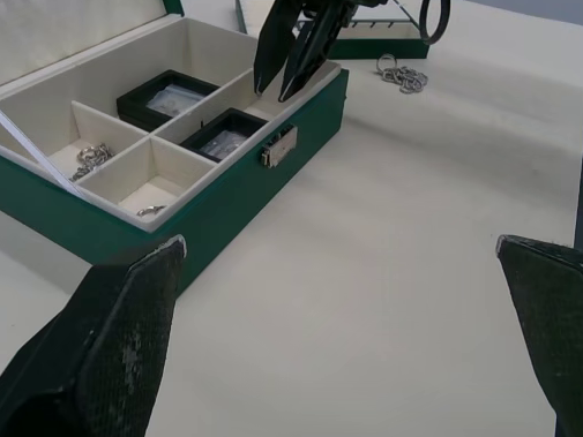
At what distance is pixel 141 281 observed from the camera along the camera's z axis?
0.078m

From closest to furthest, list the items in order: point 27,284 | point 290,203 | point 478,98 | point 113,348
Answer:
point 113,348 → point 27,284 → point 290,203 → point 478,98

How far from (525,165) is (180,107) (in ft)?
0.974

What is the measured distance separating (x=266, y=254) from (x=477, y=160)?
0.208 metres

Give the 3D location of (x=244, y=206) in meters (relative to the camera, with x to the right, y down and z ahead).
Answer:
(-0.030, -0.008, 0.292)

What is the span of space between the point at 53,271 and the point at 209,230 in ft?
0.310

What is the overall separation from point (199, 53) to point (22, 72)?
15.1 cm

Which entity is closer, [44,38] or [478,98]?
[44,38]

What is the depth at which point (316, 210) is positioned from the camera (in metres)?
0.324

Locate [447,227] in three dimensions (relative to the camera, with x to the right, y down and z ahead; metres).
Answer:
(0.110, 0.006, 0.319)

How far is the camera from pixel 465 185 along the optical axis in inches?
14.00

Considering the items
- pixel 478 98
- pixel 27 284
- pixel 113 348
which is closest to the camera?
pixel 113 348

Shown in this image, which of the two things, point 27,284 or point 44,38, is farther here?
point 44,38

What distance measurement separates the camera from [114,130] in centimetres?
32.6

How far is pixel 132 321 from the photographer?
73 mm

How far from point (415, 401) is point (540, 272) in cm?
16.7

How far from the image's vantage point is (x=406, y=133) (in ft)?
1.318

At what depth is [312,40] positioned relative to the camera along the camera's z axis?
0.317 m

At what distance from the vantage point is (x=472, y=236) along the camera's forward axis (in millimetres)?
315

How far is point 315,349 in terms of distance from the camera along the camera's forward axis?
246 mm

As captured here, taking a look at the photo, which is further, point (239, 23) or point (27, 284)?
point (239, 23)

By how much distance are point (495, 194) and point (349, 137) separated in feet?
0.420

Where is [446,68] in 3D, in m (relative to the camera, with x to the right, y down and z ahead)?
(0.174, -0.169, 0.500)
